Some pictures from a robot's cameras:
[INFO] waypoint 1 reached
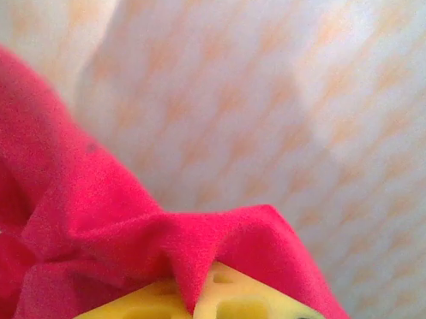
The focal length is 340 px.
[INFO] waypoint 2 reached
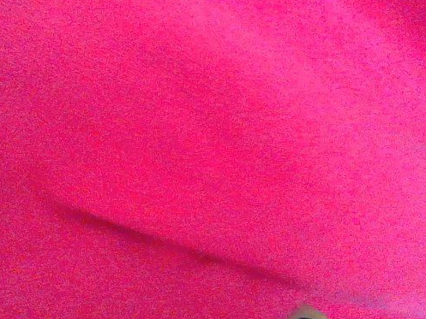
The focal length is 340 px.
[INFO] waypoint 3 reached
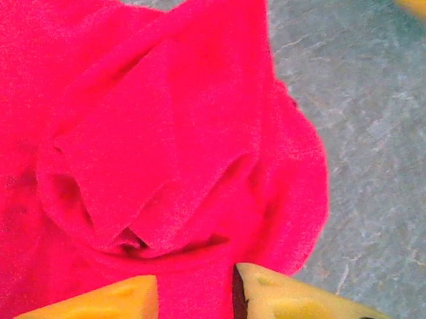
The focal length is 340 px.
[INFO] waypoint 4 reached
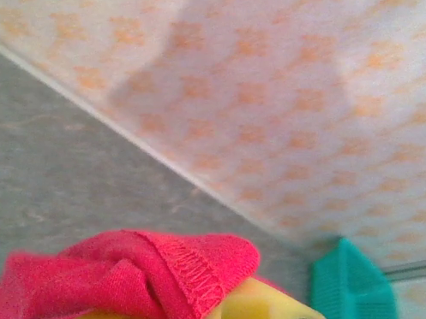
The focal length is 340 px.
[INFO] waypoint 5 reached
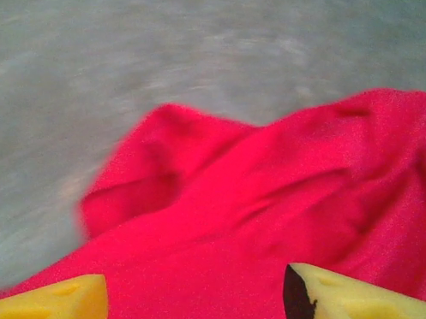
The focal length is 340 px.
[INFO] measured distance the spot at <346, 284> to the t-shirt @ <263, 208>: 0.15 metres
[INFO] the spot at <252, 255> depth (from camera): 0.23 metres
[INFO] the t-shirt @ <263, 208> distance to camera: 0.23 metres
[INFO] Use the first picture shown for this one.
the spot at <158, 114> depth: 0.59 metres
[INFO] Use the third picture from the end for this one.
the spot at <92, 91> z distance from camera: 0.16 metres
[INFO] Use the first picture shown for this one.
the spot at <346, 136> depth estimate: 0.64 metres
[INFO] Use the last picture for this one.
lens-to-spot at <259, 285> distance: 0.23 metres
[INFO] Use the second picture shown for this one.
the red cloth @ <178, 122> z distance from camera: 0.12 metres
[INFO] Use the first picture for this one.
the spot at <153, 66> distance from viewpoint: 0.56 metres
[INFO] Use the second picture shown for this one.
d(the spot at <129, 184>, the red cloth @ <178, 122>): 0.03 metres
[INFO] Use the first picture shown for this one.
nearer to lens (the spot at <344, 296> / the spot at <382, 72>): the spot at <382, 72>
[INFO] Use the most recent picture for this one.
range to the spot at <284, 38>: 0.29 metres
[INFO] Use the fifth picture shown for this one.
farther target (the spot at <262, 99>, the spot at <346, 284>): the spot at <262, 99>
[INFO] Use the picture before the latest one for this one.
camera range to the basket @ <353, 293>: 0.96 metres
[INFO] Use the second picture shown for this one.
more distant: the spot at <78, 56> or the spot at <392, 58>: the spot at <392, 58>
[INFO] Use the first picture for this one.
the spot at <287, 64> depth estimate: 0.57 metres
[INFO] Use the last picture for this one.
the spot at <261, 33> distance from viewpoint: 0.28 metres
